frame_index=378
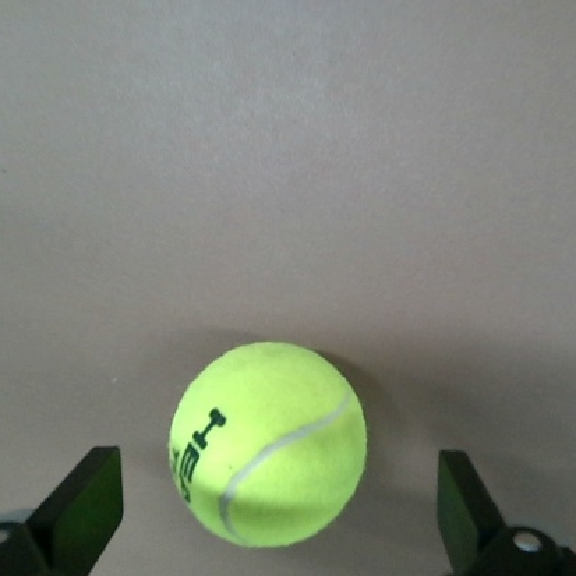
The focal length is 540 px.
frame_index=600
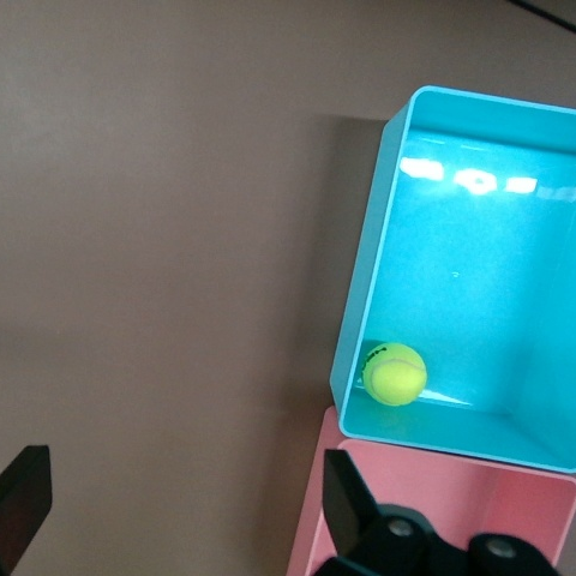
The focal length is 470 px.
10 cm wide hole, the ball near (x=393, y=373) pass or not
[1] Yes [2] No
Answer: 1
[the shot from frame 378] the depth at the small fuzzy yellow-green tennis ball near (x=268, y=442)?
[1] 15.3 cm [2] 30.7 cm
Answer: 1
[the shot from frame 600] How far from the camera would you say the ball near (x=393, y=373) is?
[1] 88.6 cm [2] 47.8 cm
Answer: 2
